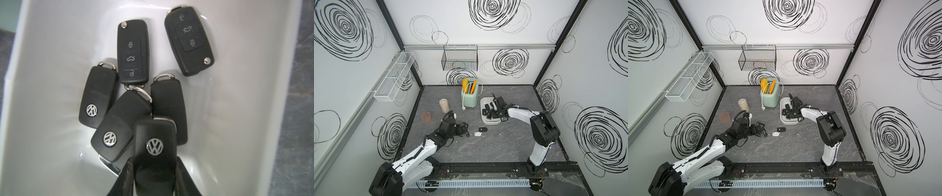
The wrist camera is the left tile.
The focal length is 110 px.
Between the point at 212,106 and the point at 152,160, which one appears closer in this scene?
the point at 152,160

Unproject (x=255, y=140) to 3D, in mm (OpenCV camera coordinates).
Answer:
(59, 23, 63)

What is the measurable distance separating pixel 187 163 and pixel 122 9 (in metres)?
0.177

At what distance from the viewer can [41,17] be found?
7.8cm

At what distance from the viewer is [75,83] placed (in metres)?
0.113

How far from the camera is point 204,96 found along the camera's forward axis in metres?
0.119

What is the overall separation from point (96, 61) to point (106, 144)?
8.8 centimetres

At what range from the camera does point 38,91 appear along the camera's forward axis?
0.276ft

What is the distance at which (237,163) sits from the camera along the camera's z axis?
2.82 inches

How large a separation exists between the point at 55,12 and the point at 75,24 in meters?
0.016

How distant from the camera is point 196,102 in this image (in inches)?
4.70

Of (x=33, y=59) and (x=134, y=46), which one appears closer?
(x=33, y=59)

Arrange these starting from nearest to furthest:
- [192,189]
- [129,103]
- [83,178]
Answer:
[192,189]
[129,103]
[83,178]

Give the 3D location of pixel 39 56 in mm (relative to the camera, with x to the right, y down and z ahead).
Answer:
(-84, -28, 81)

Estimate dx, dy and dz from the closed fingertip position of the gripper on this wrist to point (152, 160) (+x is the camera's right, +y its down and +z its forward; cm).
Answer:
(-0.1, -0.9, -1.8)

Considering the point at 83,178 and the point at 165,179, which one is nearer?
the point at 165,179

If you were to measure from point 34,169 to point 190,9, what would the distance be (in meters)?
0.192

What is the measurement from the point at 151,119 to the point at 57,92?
0.088 metres

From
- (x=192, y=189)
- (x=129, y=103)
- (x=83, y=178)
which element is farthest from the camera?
(x=83, y=178)

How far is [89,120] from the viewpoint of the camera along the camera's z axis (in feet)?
0.383

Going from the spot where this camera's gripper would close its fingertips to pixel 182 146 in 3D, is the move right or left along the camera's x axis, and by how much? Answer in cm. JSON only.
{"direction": "right", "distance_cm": 3.1}

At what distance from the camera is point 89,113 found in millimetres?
116

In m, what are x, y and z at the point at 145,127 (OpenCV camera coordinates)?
(-0.006, 0.020, 0.078)

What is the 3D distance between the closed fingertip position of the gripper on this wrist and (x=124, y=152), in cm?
3.0

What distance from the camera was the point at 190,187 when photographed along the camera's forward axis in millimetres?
62

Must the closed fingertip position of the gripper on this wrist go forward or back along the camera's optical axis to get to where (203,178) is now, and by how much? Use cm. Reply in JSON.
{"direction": "forward", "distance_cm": 2.4}

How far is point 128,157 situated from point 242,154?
0.312ft
